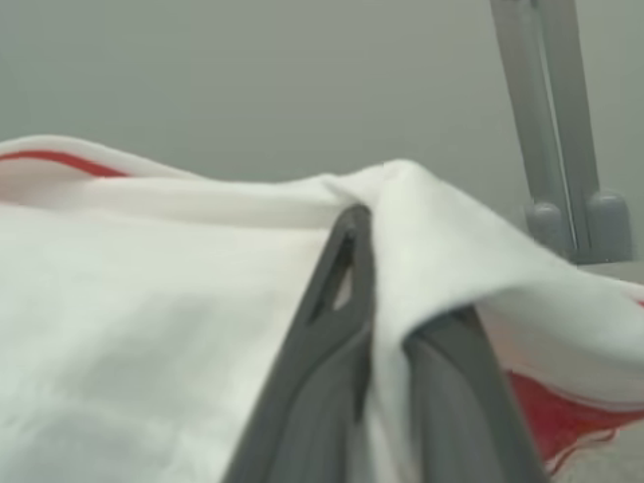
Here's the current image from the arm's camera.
(1) Distance of pixel (391, 44) from the lens in millimetres? Tell me briefly.
Solution: Roughly 656 millimetres from the viewpoint.
(2) From where this photo was taken, how far away is pixel (102, 122) in millimetres? Tell me briefly.
Solution: Roughly 827 millimetres from the viewpoint.
(3) what depth is pixel (576, 179) at
[millimetres] Tell me briefly.
Solution: Around 681 millimetres.
(4) At what distance from the camera does pixel (183, 23) appear in millimetres? Answer in a sentence.
Solution: It's about 717 millimetres away.
(5) What is the Euclidean distance between pixel (183, 23) and pixel (391, 44) in millimetres? Tell me briefly.
Solution: Just about 234 millimetres.
